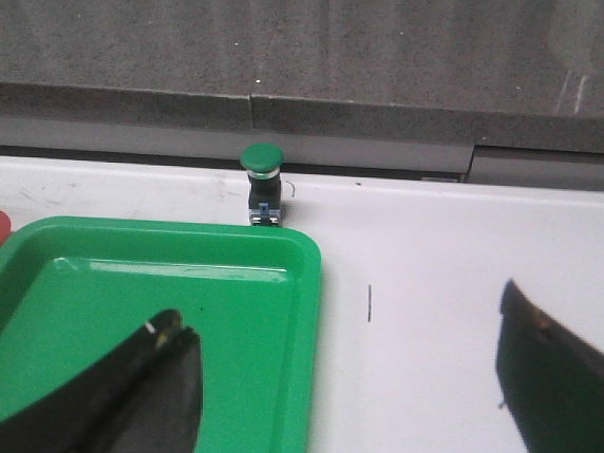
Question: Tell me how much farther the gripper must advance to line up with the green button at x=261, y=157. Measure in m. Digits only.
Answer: 0.341

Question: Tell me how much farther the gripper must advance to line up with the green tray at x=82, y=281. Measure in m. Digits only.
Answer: 0.288

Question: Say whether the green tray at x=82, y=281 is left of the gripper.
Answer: Yep

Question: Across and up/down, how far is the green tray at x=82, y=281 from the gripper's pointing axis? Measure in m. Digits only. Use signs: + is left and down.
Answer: 0.216, 0.146

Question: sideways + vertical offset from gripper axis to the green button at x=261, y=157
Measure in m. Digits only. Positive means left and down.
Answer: 0.070, 0.053

